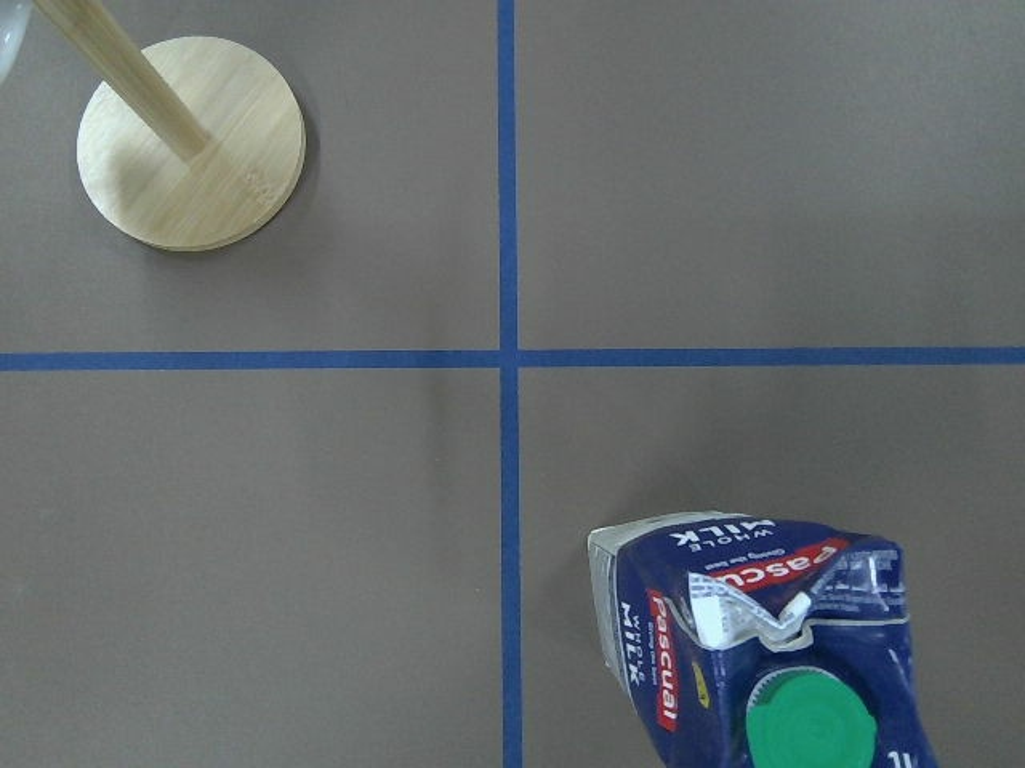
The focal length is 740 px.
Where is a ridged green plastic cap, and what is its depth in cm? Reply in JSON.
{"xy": [809, 720], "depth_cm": 19.9}
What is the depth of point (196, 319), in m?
0.416
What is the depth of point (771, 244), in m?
0.422
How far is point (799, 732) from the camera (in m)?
0.198
